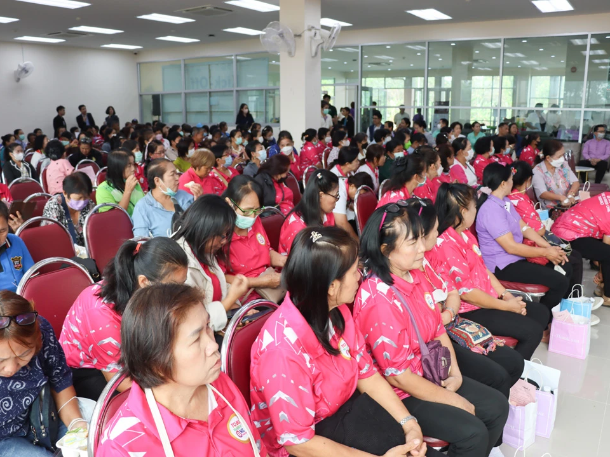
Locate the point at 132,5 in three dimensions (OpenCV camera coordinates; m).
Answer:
(-2.76, -3.58, 8.11)

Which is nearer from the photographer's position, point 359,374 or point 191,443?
point 191,443

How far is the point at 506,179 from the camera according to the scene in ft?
11.7

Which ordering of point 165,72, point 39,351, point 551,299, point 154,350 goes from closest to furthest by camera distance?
point 154,350 → point 39,351 → point 551,299 → point 165,72

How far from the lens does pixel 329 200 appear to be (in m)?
3.23

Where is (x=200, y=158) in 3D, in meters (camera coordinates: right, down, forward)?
(-0.92, -0.62, 4.45)

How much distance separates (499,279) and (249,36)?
10.5m

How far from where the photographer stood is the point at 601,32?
9549 mm

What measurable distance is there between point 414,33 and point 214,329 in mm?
10432

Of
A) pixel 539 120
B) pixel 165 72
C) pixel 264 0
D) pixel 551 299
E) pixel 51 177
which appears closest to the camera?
pixel 551 299

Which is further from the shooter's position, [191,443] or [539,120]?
[539,120]

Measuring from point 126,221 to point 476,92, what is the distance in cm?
941

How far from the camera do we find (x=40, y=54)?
1321cm

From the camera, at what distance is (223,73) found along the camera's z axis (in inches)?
534

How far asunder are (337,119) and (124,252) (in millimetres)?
9878

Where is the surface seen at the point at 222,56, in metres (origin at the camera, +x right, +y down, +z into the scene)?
(-2.18, -4.56, 13.43)

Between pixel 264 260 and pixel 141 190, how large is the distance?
5.76 feet

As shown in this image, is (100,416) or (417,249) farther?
(417,249)

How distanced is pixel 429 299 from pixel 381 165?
3798mm

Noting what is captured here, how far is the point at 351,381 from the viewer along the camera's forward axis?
1.67 m

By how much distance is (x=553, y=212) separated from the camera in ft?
18.3

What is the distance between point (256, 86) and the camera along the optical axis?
13.2 m

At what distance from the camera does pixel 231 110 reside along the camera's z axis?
1365 cm
